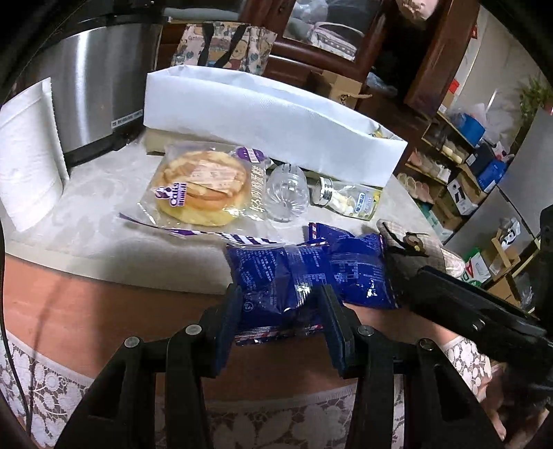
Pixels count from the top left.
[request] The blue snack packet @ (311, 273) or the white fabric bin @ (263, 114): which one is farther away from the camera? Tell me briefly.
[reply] I think the white fabric bin.
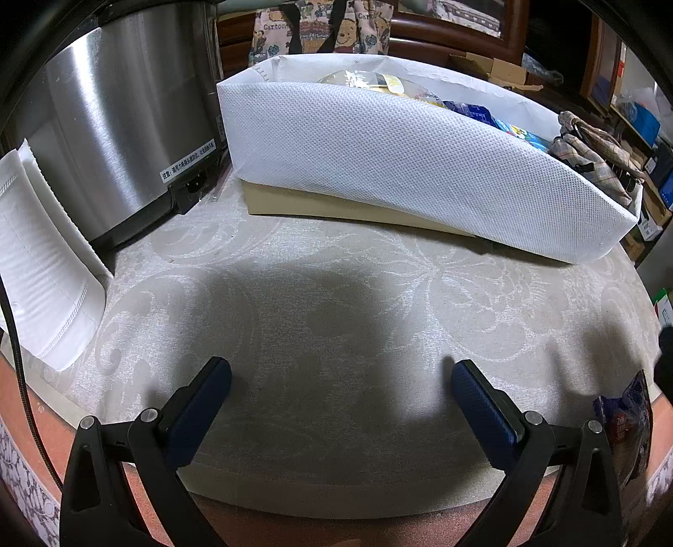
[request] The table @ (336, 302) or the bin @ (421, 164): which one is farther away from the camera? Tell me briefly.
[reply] I think the table.
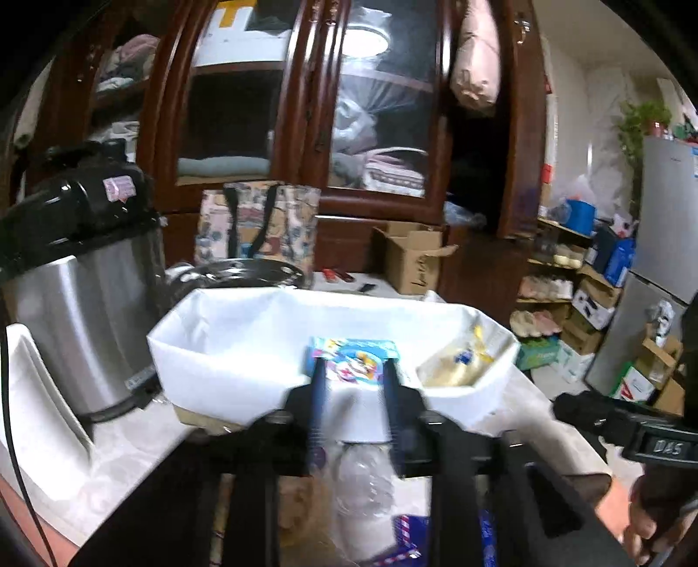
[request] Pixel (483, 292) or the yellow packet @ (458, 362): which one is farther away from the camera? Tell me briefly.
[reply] I think pixel (483, 292).
